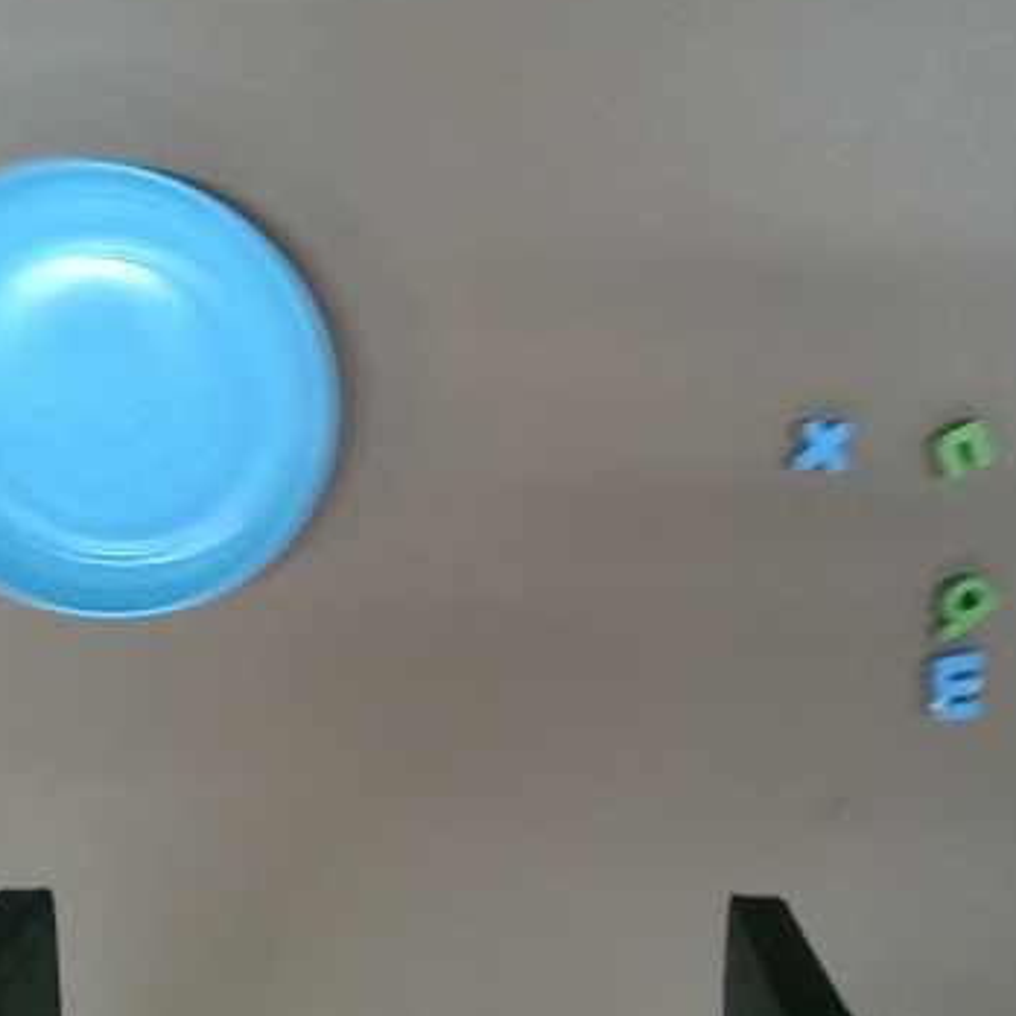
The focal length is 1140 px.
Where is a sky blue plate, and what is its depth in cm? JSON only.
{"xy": [91, 369], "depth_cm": 50.0}
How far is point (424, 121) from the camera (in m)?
0.482
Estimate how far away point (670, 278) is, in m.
0.510
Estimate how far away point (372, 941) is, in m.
0.608
